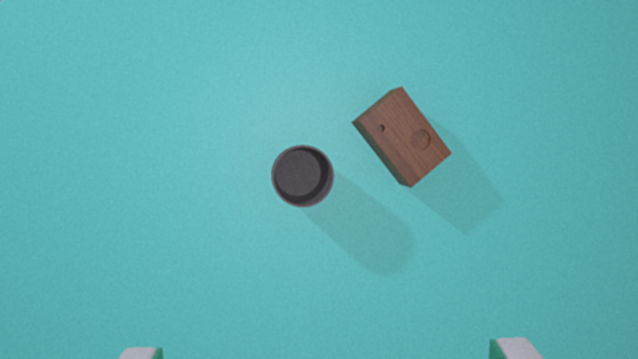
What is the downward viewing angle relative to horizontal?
80°.
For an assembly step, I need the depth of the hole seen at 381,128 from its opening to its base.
0.6 cm.
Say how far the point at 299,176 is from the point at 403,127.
9.6 cm.
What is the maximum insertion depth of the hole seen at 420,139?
0.4 cm.
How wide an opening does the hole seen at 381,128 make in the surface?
0.6 cm.
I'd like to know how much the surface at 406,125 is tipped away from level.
0°.
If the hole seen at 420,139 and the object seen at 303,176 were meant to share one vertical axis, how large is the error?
10.3 cm.
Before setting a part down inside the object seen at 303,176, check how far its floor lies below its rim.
3.7 cm.
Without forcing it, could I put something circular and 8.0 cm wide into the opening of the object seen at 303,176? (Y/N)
N.
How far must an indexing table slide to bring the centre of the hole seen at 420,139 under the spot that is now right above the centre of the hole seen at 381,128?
3.5 cm.
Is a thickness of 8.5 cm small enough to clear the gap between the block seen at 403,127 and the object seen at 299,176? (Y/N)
N.
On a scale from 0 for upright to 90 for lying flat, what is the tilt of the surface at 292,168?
90°.
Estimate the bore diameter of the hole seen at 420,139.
1.8 cm.
